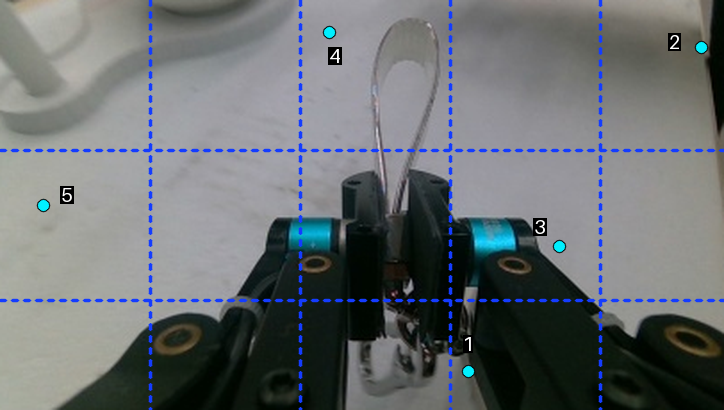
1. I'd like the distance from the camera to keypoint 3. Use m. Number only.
0.180
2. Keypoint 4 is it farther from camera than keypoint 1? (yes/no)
Yes
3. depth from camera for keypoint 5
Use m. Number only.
0.190
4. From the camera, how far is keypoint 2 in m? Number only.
0.288
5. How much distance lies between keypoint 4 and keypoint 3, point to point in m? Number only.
0.223
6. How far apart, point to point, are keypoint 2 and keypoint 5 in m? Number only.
0.440
